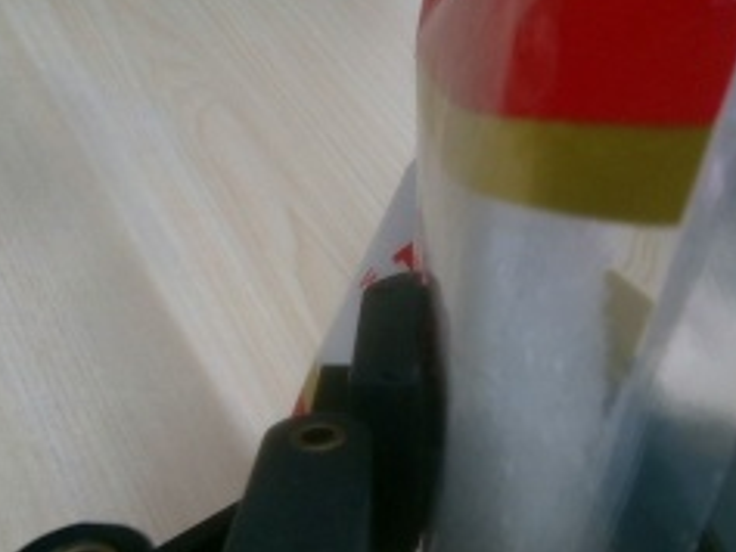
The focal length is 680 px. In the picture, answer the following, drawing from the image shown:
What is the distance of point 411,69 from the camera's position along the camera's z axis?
0.427 meters

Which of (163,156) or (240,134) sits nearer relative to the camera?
(163,156)

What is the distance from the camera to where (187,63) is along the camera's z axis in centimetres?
32.2

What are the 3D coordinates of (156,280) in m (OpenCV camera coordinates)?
(-0.069, 0.002, 0.225)

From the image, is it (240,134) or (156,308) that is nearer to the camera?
(156,308)

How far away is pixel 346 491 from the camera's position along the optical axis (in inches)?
2.53

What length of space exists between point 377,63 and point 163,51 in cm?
13.8

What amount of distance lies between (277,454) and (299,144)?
10.28 inches

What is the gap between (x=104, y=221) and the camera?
23.2 cm

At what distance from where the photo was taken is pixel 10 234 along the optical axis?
0.213 metres

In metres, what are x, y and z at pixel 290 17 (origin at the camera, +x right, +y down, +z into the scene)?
(-0.045, -0.152, 0.401)

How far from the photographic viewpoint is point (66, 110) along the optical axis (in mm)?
264

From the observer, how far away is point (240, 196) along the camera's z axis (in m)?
0.272

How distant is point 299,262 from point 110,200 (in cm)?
7.0

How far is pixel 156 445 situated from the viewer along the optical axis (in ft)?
0.611

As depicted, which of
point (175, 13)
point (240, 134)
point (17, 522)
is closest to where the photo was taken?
point (17, 522)

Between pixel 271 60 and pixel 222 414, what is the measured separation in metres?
0.220

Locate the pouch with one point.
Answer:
[591,221]
